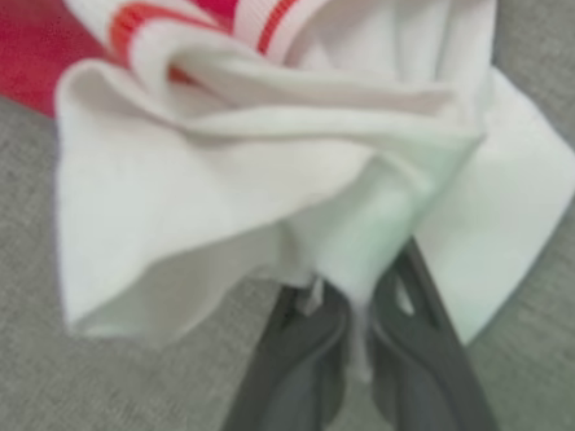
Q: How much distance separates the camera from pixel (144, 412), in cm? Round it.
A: 13
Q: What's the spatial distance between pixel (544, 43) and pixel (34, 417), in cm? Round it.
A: 13
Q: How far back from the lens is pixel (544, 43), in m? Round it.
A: 0.13
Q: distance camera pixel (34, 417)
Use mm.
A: 132
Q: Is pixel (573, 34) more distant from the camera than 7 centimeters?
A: Yes
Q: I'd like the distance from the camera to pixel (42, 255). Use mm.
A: 141
